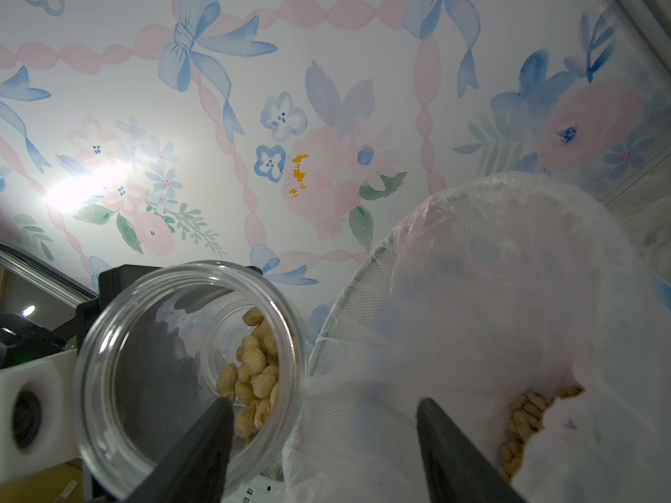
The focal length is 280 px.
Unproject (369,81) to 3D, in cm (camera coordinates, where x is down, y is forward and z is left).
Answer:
(-25.1, 44.7, -5.3)

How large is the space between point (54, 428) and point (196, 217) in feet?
1.58

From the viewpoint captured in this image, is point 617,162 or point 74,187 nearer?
point 617,162

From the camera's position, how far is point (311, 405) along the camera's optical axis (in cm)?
26.4

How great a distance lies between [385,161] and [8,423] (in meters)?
0.49

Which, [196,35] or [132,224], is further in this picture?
[132,224]

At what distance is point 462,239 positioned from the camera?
26.4cm

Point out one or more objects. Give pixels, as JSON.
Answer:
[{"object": "lidless clear jar", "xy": [89, 370]}]

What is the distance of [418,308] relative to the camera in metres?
0.31

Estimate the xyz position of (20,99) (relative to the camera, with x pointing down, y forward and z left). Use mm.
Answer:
(-241, 463, 536)

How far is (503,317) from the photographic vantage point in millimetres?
290

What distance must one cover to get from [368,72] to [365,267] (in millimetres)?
302

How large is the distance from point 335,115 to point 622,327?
0.45 metres

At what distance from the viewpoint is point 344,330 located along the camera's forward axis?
1.032ft

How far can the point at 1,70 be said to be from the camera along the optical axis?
0.45 m

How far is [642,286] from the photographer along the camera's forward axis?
3.98 inches

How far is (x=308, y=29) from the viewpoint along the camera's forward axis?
0.42 meters
